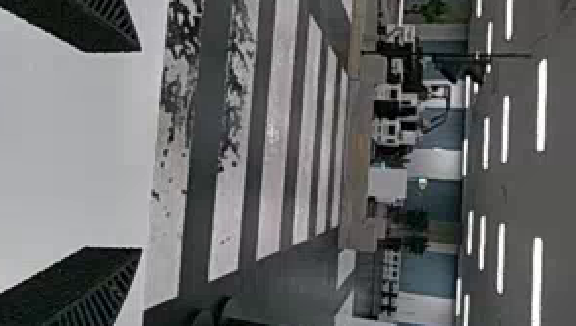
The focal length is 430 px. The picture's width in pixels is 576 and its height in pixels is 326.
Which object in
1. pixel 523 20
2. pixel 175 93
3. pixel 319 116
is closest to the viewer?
pixel 175 93

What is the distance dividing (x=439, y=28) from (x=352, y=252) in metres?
9.031

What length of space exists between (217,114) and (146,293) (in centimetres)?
101.0

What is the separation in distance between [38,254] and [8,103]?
14.3 centimetres

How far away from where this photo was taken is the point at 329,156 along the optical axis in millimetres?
5411

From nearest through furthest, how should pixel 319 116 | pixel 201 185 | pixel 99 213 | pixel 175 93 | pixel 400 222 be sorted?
1. pixel 99 213
2. pixel 175 93
3. pixel 201 185
4. pixel 319 116
5. pixel 400 222

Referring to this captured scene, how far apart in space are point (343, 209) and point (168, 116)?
4925mm

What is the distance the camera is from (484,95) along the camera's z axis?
10291mm

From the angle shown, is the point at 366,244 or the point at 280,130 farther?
the point at 366,244

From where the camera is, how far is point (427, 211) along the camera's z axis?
1349.3cm

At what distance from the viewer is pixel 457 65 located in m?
6.081

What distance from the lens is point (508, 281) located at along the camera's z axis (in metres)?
7.187

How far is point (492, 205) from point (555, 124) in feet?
13.355

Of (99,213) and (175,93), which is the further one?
(175,93)

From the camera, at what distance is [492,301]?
27.508 feet

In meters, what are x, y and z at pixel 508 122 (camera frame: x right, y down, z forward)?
(4.060, -0.747, 7.820)

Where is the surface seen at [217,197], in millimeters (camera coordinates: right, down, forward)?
(-403, 195, 2447)

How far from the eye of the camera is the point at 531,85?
249.04 inches

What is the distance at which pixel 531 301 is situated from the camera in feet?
19.165

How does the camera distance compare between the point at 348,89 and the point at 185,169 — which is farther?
the point at 348,89

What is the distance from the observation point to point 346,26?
6.069 meters

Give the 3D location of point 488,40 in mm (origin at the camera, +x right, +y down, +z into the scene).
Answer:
(4831, -2966, 10139)

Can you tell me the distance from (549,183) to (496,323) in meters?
3.765
